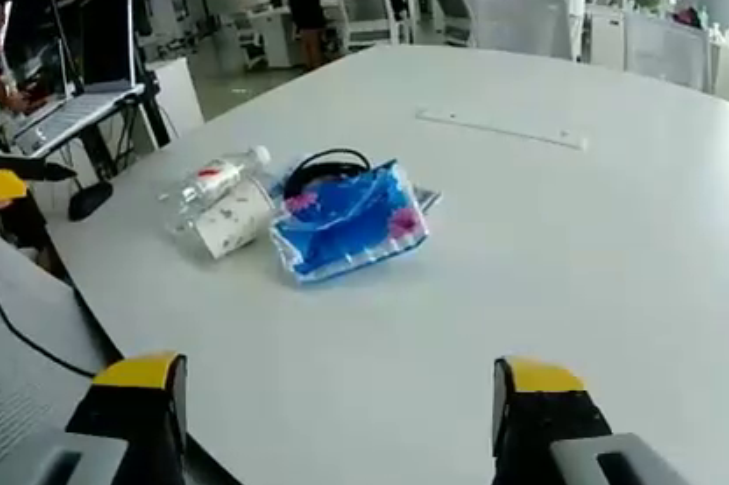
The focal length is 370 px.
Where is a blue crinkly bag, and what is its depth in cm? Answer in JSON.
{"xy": [346, 224], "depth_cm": 34.5}
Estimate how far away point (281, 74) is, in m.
4.089
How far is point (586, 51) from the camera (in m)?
2.309
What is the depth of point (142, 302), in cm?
35.5
